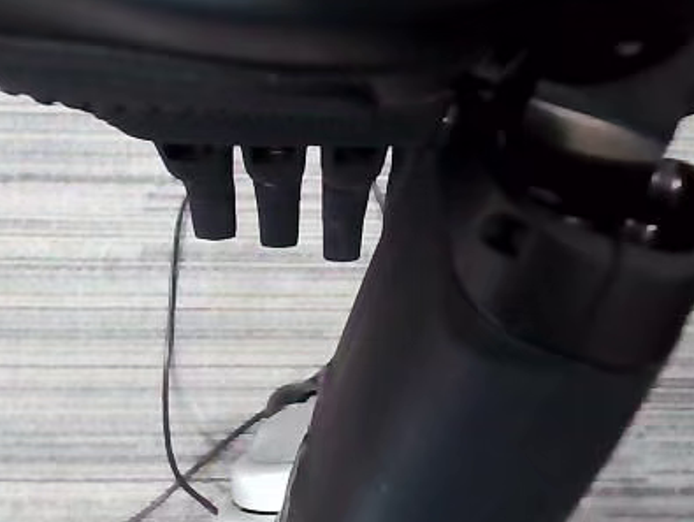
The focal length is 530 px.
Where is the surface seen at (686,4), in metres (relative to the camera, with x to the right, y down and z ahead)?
(0.028, -0.021, 0.043)

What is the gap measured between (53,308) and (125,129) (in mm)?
620

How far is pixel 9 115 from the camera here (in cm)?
63.0

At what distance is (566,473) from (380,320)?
0.032 metres

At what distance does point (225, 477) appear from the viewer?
57.3cm

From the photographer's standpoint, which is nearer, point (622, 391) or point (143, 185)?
point (622, 391)

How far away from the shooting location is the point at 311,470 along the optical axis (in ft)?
0.347

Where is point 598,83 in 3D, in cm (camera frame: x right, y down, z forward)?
(2.4, -1.7, 5.1)

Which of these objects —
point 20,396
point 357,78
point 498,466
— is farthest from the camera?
point 20,396

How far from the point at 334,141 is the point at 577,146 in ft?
0.089

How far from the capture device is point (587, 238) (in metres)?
0.056

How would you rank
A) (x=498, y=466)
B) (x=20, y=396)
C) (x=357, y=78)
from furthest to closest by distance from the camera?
(x=20, y=396) → (x=498, y=466) → (x=357, y=78)

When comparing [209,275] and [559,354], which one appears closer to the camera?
[559,354]

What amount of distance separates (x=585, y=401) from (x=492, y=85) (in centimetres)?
3.9

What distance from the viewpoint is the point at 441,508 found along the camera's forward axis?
77 millimetres

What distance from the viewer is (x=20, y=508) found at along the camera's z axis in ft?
1.839

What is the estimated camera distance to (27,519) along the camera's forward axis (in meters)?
0.559

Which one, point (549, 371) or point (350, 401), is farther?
point (350, 401)

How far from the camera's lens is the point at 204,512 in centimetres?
56.7

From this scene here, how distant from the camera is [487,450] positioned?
0.231ft

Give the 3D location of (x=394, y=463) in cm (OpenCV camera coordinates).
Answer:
(0.7, 3.0, 7.8)

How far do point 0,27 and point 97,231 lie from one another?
627 mm

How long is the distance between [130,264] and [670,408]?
2.100ft
